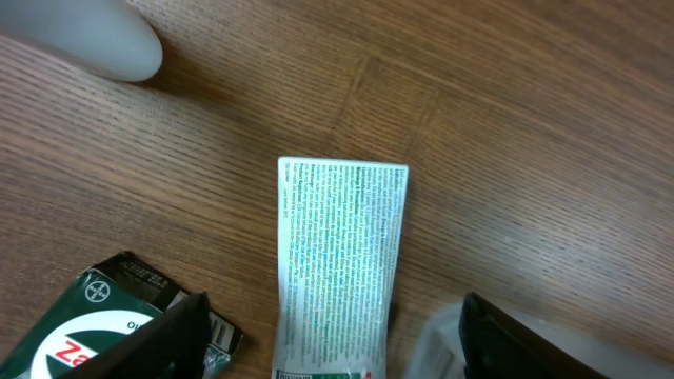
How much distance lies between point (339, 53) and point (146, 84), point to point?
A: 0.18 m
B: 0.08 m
B: 0.08 m
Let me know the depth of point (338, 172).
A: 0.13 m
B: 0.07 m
A: 0.13 m
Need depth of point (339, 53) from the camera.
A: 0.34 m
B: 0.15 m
B: 0.15 m
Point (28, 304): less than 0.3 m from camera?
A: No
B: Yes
B: Yes
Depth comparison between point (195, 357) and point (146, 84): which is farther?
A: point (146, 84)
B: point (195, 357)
A: point (146, 84)
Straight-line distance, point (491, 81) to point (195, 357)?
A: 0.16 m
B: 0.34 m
A: 0.16 m
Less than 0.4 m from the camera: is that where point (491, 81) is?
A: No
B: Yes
B: Yes
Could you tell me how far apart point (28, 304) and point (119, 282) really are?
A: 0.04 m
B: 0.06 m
B: 0.06 m
